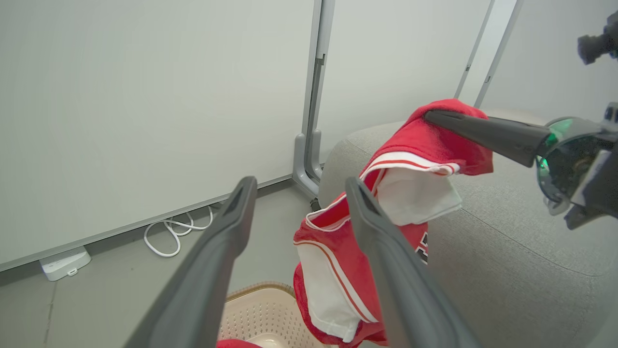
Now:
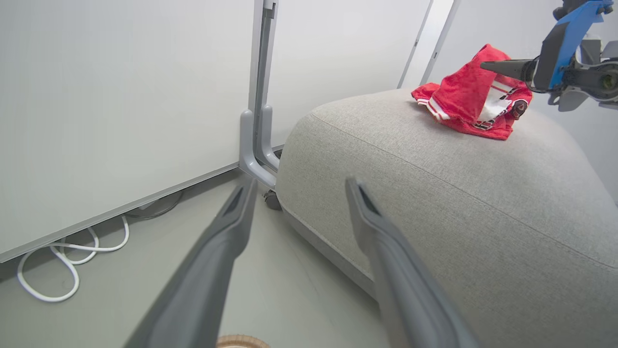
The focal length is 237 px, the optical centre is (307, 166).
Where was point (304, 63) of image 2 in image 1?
[349, 95]
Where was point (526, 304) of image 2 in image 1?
[493, 293]
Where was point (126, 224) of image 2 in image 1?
[211, 213]
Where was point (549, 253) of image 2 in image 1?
[511, 252]
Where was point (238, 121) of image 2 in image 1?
[293, 142]
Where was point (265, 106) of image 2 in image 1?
[315, 130]
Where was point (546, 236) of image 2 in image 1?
[511, 239]
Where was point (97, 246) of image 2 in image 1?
[193, 225]
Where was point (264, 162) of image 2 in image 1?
[312, 175]
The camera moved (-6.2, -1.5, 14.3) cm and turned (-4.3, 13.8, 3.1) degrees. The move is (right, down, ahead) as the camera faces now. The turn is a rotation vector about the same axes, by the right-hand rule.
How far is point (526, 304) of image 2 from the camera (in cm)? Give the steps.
Match in image 1: (493, 293)
Lens distortion: too large to triangulate
Depth: about 26.1 cm
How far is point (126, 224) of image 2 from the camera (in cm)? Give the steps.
Match in image 1: (211, 213)
Lens distortion: small
Without the rotation = (211, 213) rotated by (4.3, -13.8, -3.1) degrees = (141, 207)
Disparity in y = 207 - 224 = -17 px
Pixels from centre = 207 - 166 = 41 px
Depth = (focal length * move down - pixels from centre * move ahead) / disparity = (237 * (-1.5) - 41 * 14.3) / (-17) = (-355.5 - 586.3) / (-17) = -941.8 / (-17) = 55.4 cm
